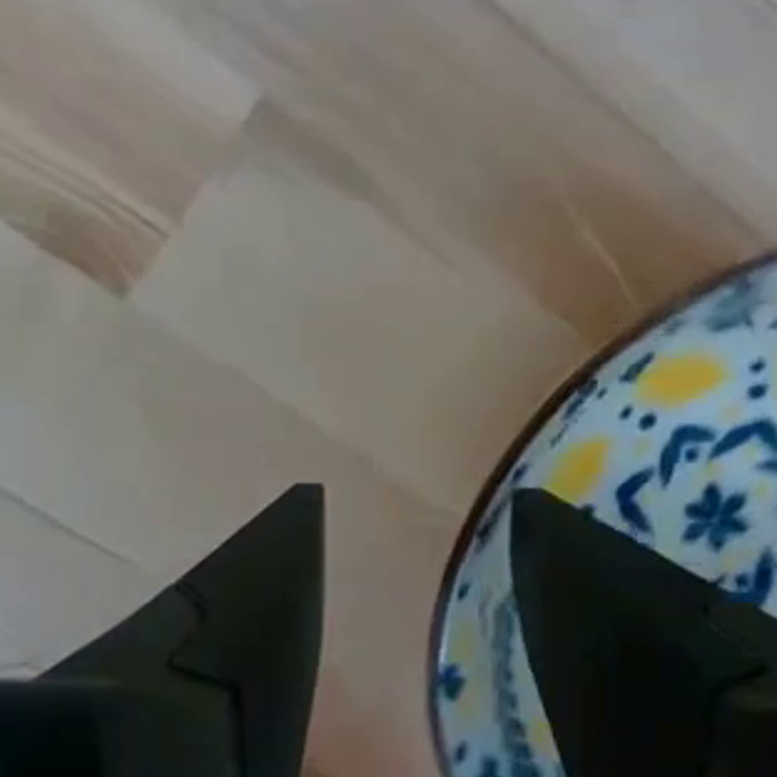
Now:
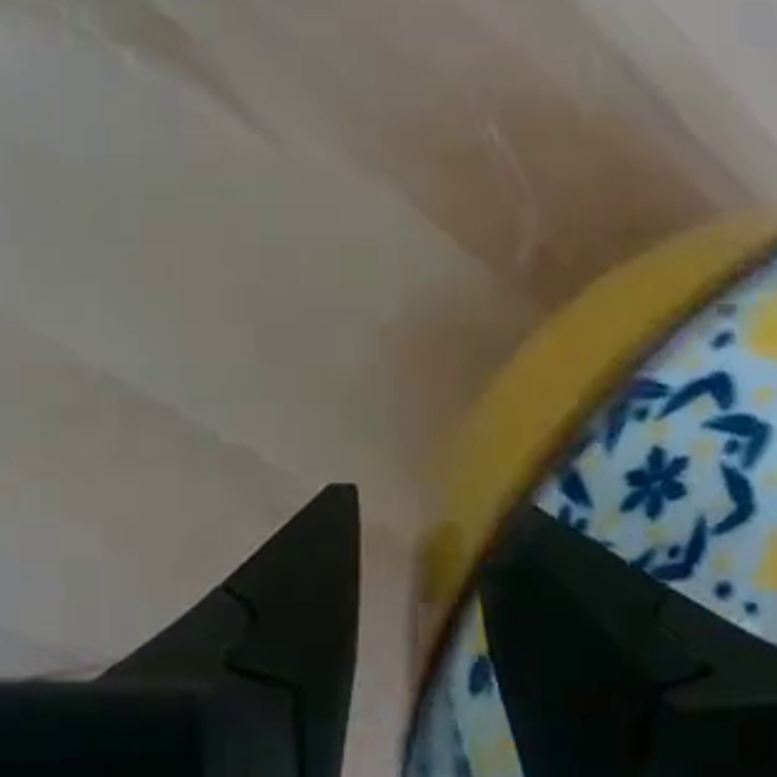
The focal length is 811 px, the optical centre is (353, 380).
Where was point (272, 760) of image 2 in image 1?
on the gripper
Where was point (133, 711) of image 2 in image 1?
on the gripper
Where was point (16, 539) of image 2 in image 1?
[224, 537]
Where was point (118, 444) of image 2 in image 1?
[302, 469]
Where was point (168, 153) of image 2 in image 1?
[350, 256]
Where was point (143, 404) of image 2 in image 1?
[322, 440]
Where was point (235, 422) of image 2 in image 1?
[389, 456]
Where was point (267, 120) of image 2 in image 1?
[422, 233]
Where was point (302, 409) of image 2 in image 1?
[441, 449]
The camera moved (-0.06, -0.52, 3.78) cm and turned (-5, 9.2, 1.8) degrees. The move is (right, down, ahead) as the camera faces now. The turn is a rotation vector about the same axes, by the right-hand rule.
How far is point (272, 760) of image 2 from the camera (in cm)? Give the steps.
In image 1: it moves with the camera, so can't triangulate
Depth by eye ≈ 4.8 cm
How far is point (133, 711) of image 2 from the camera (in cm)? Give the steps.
In image 1: it moves with the camera, so can't triangulate
Depth by eye ≈ 3.5 cm
